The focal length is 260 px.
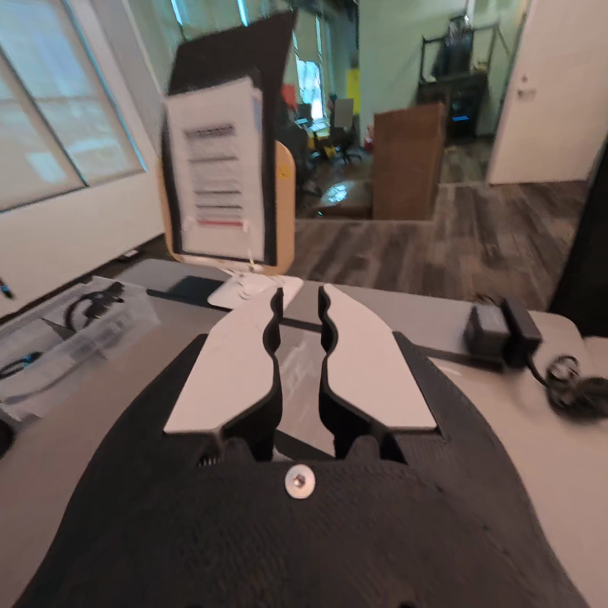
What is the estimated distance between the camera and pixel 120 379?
20.07 inches

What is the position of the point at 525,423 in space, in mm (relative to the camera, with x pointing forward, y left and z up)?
(349, -303, -164)

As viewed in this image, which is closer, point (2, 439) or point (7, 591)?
point (7, 591)

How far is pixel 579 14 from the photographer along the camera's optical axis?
224.8 cm

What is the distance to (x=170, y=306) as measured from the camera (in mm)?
695

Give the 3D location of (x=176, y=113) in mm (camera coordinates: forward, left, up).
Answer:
(485, 243, 361)

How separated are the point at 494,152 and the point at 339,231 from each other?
212.7 cm

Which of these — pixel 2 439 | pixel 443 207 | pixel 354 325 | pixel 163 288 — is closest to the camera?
pixel 354 325

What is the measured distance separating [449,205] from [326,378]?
3.405m

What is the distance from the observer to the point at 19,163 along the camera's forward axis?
86.35 inches

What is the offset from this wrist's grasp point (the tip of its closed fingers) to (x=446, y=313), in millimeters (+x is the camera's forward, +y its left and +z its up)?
(390, -299, -27)

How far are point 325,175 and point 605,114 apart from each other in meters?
3.348

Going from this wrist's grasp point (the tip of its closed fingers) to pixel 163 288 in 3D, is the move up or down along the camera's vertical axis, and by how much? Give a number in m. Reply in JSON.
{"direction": "up", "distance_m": 0.038}

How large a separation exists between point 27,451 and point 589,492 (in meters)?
0.780

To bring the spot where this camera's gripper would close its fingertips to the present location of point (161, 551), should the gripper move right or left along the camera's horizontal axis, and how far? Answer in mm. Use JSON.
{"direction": "left", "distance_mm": 22}

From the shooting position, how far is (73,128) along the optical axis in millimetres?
2474

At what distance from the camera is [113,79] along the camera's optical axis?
2646 mm

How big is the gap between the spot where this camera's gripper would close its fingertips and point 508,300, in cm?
46.0

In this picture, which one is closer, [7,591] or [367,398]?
[367,398]

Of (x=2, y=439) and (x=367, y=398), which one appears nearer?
(x=367, y=398)

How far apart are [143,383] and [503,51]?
281.79 inches

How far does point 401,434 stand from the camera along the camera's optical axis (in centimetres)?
6.2

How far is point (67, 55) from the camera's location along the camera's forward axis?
236.1 centimetres

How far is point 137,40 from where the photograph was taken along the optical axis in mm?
2430

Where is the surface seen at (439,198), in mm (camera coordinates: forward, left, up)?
(3059, -1620, 1263)

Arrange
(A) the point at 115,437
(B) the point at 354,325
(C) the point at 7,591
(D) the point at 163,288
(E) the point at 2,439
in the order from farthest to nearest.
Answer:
1. (D) the point at 163,288
2. (E) the point at 2,439
3. (C) the point at 7,591
4. (B) the point at 354,325
5. (A) the point at 115,437

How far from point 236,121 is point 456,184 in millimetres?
3882
